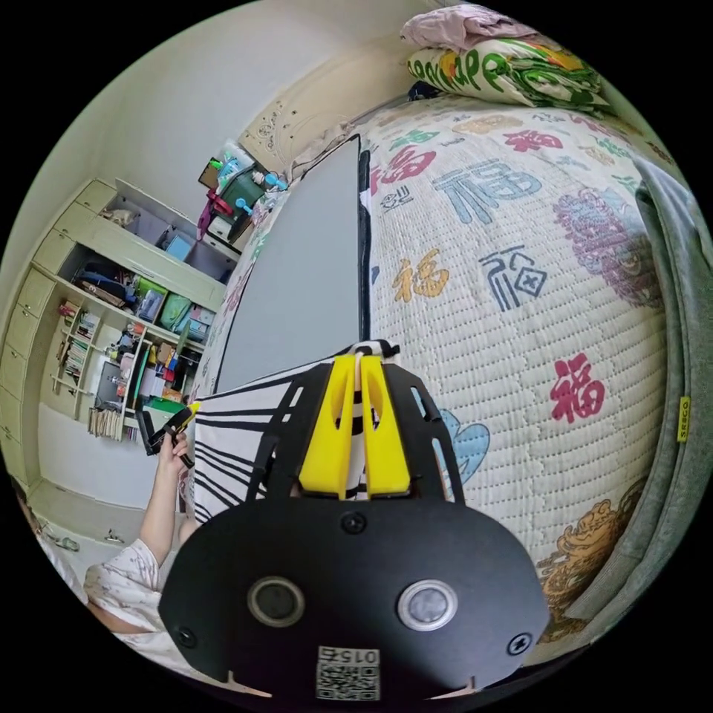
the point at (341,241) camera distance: 38.7 cm
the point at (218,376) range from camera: 62.4 cm
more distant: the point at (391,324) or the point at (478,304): The point at (391,324)
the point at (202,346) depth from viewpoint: 250.0 cm
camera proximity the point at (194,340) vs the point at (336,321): The point at (336,321)
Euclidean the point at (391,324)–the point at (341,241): 23.8 cm
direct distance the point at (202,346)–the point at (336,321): 308.9 cm
